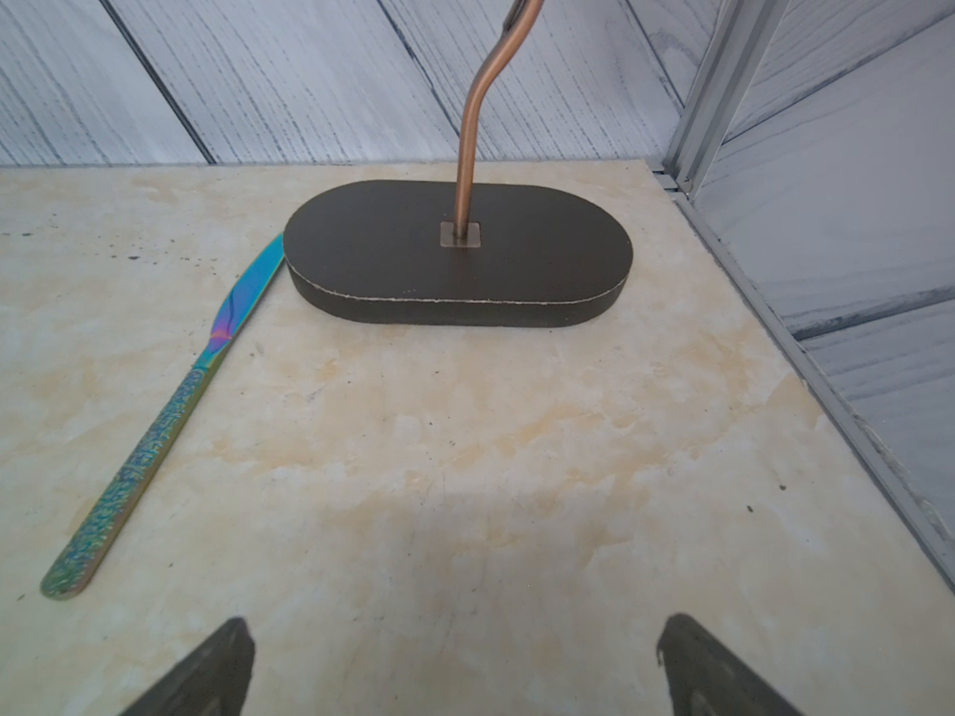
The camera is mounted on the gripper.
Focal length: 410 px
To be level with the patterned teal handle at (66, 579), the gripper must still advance 4.2 centimeters.
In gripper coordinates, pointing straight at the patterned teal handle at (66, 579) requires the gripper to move down.
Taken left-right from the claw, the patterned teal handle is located 14.5 centimeters to the left.
